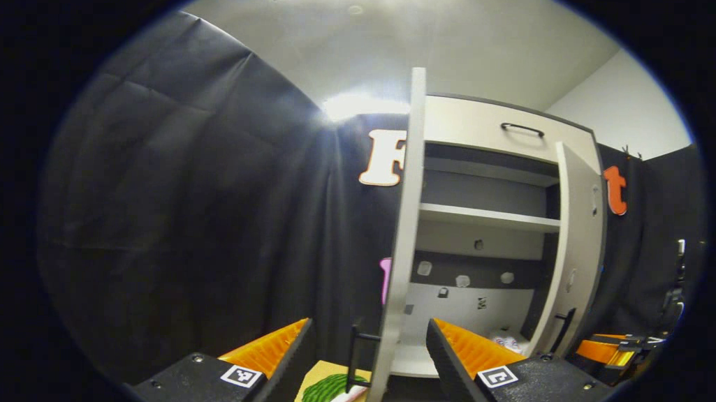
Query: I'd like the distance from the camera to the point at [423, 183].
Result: about 745 mm
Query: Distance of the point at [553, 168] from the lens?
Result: about 398 mm
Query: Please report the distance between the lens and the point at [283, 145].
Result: about 726 mm
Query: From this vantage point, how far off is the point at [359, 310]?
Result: about 872 mm
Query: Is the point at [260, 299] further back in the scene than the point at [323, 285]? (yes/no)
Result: no
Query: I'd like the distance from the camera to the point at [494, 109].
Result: about 423 mm
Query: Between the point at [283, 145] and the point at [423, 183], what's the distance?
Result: about 508 mm
